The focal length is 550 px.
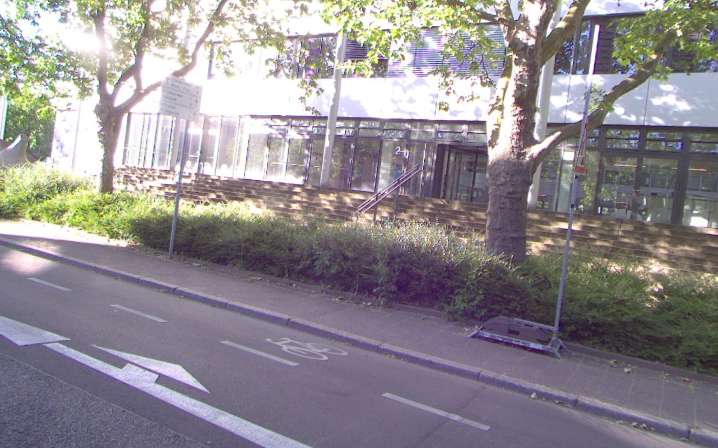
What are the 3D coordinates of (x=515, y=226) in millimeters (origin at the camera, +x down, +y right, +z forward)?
(39, 2422, 8703)

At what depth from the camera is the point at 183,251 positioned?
37.4 ft

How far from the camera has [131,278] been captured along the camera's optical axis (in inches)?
356

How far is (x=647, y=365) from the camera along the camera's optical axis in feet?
23.5

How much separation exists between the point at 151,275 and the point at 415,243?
449 cm

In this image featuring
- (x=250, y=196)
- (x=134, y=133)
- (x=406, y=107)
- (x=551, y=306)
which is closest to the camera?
(x=551, y=306)

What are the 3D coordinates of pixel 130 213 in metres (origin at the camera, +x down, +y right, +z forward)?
(-0.23, -5.24, 12.46)

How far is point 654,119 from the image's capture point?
18716mm

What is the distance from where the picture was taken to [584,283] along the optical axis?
8347mm

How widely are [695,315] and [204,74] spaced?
26562 mm

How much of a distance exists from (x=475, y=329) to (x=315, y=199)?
11.7 m

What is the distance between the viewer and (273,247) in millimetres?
10464

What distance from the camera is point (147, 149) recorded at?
28.8 metres

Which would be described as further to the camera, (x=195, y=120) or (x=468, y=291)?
(x=195, y=120)

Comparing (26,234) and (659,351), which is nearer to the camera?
(659,351)

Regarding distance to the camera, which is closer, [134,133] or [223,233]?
[223,233]

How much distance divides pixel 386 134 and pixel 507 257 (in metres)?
16.7

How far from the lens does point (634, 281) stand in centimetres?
836

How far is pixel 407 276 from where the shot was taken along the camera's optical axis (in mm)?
8982

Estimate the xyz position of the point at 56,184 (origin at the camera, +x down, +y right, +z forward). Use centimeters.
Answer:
(-106, -849, 1517)

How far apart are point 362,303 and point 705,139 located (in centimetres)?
1944

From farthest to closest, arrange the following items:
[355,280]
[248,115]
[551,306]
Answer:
[248,115]
[355,280]
[551,306]

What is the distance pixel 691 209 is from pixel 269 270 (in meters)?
17.1
